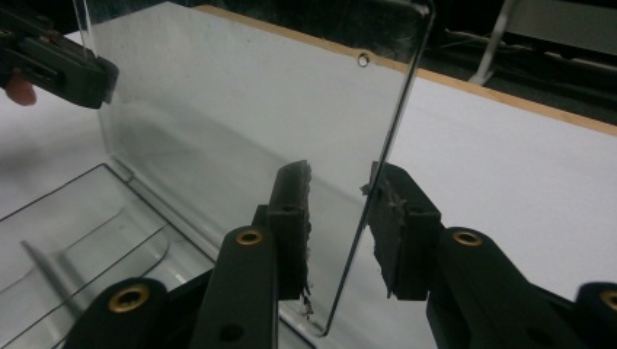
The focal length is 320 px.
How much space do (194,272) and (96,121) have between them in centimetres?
22.5

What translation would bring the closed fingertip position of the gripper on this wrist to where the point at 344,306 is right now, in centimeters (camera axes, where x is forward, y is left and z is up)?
(7.3, -1.2, -7.1)

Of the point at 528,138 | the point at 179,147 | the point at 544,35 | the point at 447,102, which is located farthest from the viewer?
the point at 544,35

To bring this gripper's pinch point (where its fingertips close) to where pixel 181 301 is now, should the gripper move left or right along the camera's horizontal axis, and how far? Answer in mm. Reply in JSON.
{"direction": "left", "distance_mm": 32}

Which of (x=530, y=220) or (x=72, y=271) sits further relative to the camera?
(x=530, y=220)

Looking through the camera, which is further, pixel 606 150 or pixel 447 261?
pixel 606 150

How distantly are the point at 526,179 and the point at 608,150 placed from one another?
0.091 m

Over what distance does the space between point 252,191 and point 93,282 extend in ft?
0.480

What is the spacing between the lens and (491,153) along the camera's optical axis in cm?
27.5

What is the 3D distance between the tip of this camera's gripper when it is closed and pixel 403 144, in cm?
19.3

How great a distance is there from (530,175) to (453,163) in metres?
0.060

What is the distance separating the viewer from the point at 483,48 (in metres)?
1.596

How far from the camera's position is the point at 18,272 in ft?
0.670

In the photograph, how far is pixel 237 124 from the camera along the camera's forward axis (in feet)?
0.429

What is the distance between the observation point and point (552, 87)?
1.348m

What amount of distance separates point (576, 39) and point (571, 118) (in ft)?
4.336

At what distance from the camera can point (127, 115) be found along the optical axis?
18.3 centimetres

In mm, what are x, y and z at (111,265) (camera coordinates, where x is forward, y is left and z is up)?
(203, 127, -59)

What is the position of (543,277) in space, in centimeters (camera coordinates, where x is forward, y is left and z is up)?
(19.5, -14.7, -6.4)

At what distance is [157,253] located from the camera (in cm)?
20.8

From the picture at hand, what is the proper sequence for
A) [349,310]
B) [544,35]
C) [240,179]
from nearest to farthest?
[240,179] < [349,310] < [544,35]

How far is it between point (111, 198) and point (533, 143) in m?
0.361

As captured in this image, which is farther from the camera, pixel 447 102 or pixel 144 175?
pixel 447 102

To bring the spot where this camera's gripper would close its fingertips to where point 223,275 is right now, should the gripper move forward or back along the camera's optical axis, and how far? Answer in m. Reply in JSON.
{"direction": "back", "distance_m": 0.054}

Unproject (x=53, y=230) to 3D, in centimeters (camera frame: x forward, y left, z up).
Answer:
(22.6, 18.4, -4.1)

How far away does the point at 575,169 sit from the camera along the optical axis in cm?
25.9

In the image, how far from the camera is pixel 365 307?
184mm
